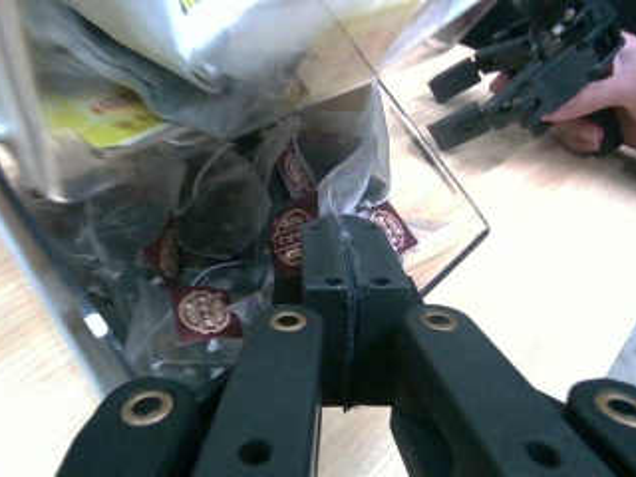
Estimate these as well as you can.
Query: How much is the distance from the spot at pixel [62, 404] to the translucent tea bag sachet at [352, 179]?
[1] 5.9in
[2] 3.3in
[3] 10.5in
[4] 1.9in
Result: [1]
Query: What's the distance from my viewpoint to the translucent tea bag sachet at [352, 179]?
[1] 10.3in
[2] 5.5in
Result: [2]
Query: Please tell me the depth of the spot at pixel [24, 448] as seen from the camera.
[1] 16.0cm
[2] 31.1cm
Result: [1]
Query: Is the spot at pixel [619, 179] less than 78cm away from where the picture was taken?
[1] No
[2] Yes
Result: [2]
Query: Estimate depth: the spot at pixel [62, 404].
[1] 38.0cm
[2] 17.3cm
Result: [2]
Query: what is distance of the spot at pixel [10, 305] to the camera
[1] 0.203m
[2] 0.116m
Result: [1]
